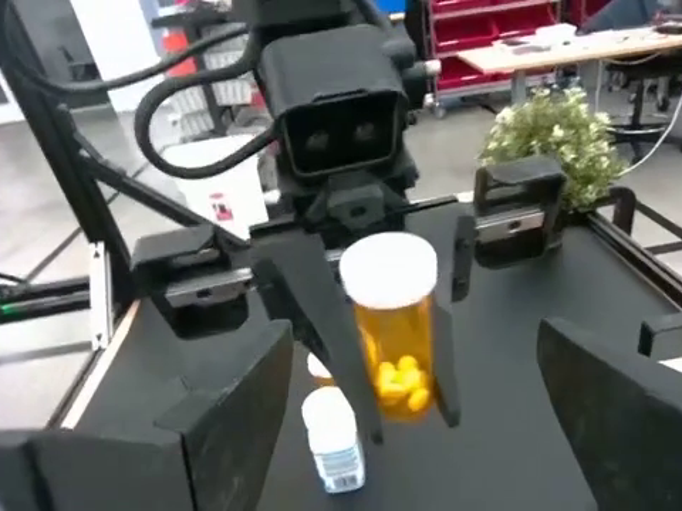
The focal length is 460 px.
Q: Is the white cap at [388, 263]'s width under 60 millimeters? True or false?
A: True.
Q: i need the depth for the white cap at [388, 263]
(Unit: millimeters) Tell me briefly.
A: About 125 millimeters from the camera.
